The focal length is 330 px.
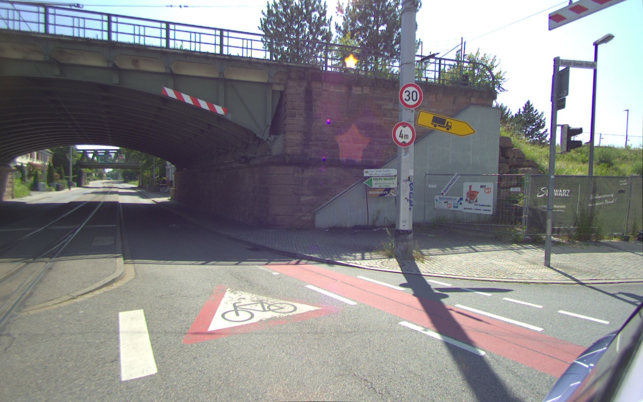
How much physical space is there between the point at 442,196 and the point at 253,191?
7447mm

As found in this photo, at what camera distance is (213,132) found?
15048 millimetres

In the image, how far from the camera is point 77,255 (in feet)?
22.5

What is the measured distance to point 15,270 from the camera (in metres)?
5.67

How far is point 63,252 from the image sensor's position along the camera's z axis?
7180 millimetres

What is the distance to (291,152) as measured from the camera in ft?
40.0

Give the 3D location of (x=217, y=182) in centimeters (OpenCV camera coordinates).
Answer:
(-571, -79, 1895)

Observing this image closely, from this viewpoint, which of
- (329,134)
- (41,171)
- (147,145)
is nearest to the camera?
(329,134)

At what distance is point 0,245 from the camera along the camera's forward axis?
25.9 feet

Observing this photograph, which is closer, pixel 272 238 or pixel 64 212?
pixel 272 238

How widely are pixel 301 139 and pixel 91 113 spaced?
11.6m

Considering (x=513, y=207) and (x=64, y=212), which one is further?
(x=64, y=212)

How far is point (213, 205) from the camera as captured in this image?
1952 centimetres

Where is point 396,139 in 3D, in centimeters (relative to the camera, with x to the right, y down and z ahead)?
(187, -131, 789)

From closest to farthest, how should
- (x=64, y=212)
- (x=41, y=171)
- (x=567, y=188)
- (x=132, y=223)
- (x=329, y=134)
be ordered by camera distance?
(x=567, y=188)
(x=329, y=134)
(x=132, y=223)
(x=64, y=212)
(x=41, y=171)

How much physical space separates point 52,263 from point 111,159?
86.4 metres

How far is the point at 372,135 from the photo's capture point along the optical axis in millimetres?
12932

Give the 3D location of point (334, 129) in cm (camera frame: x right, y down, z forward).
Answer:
(64, -245, 1257)

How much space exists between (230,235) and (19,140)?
73.9 feet

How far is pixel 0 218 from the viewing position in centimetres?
1571

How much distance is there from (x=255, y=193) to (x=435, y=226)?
718 centimetres

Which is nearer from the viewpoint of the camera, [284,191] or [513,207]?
[284,191]

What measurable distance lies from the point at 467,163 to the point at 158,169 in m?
51.8
